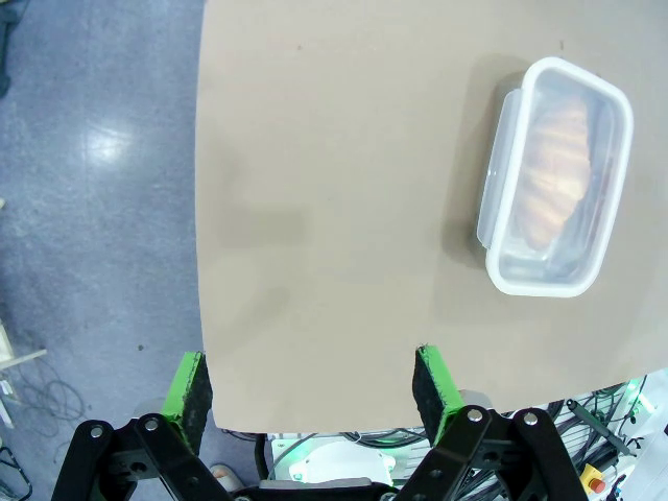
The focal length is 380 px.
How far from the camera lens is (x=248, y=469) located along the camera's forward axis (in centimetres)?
152.4

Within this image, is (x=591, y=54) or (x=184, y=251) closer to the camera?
(x=591, y=54)

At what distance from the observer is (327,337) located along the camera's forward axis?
0.358 meters

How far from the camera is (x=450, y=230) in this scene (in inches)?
12.99

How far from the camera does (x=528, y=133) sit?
0.303 meters

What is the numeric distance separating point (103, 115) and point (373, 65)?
3.618 ft

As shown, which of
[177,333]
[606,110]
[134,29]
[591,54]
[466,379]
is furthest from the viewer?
[177,333]

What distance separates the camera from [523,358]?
399 millimetres

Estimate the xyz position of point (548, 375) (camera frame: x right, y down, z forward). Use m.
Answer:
(0.288, 0.151, 0.417)

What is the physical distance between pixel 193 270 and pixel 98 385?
756 millimetres

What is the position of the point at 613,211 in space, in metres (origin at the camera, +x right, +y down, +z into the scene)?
(0.297, -0.049, 0.311)

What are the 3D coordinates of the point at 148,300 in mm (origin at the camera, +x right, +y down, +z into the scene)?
(-633, 148, 1250)

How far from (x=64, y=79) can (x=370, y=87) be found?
1.221 m

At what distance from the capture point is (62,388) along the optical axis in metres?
1.372

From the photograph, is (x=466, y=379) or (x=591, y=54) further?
(x=466, y=379)

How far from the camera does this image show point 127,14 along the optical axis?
0.907 meters

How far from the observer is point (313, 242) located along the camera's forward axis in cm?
32.3

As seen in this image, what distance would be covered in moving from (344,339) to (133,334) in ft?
3.994

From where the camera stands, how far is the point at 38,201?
1081 millimetres

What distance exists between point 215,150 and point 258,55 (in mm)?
83

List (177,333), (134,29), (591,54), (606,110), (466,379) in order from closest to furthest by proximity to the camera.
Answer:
(591,54) → (606,110) → (466,379) → (134,29) → (177,333)

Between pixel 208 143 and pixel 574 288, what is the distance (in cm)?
36.5

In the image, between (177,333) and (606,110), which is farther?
(177,333)
